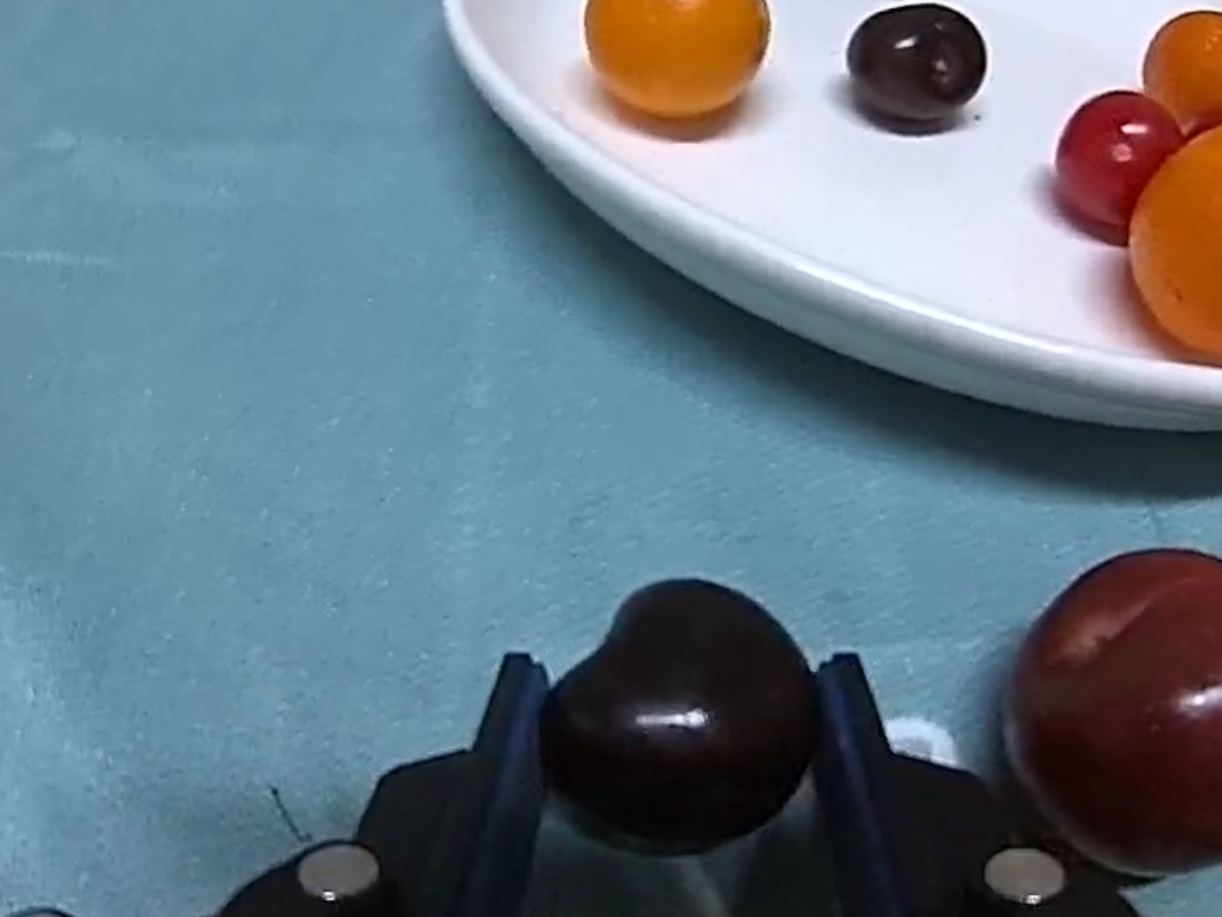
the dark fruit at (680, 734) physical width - 2.7 centimeters
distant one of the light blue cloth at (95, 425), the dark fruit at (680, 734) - The light blue cloth
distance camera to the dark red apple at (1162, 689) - 10.1 centimeters
